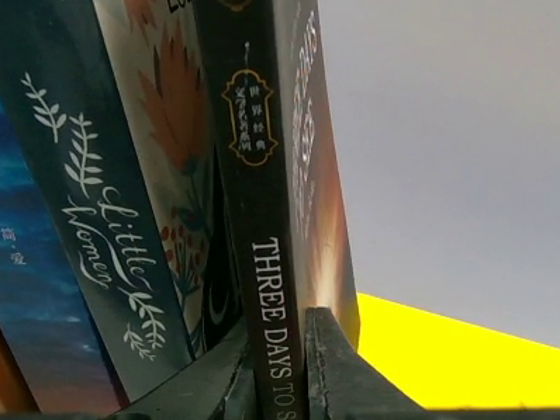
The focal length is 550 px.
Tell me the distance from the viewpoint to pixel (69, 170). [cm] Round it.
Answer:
Close to 11cm.
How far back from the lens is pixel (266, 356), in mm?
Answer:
Somewhere near 95mm.
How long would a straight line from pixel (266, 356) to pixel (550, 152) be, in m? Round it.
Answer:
About 0.40m apart.
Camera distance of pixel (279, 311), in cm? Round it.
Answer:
9cm.
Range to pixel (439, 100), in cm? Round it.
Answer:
Pixel (439, 100) sits about 41cm away.
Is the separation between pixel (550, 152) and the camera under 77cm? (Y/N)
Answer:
Y
